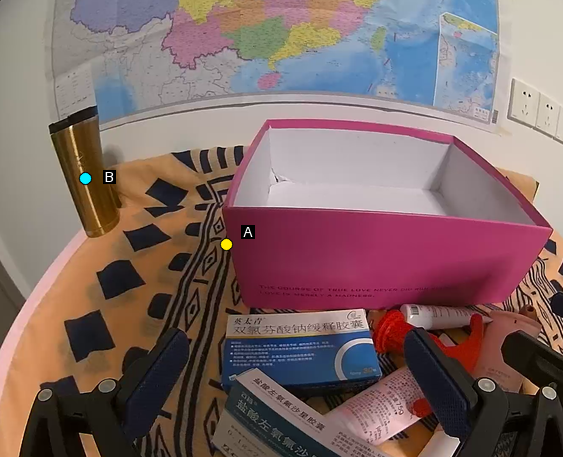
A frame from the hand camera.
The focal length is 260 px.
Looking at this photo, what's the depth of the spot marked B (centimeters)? 29.9
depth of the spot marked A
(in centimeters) 29.8
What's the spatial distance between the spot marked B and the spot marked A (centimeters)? 24.4
